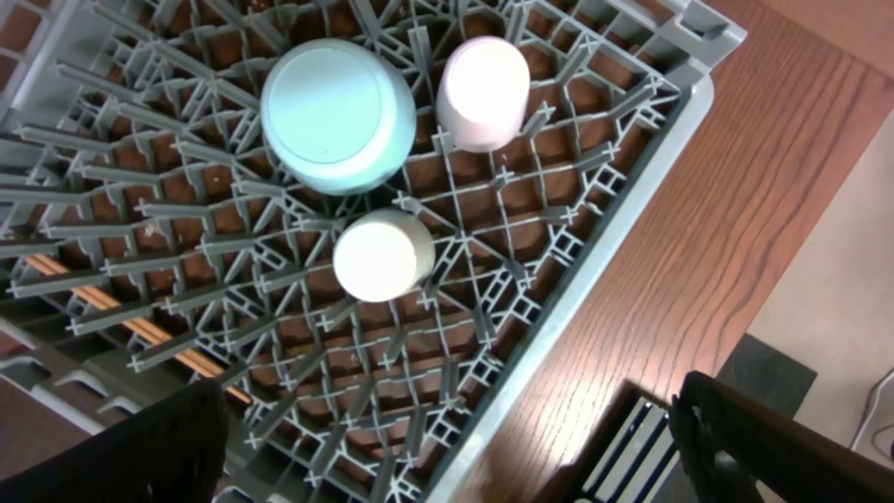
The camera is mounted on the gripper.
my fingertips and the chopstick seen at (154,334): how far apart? 16.4 in.
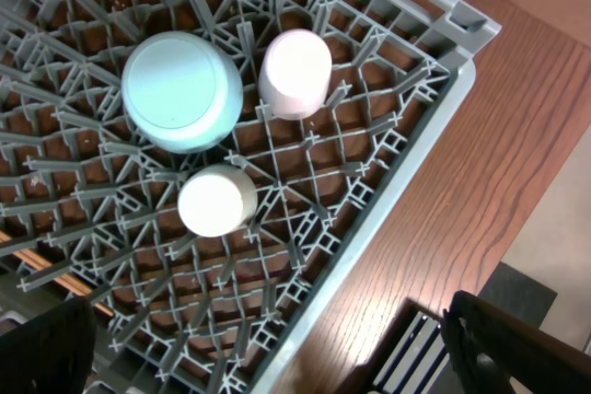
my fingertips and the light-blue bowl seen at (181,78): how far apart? 10.8 in.
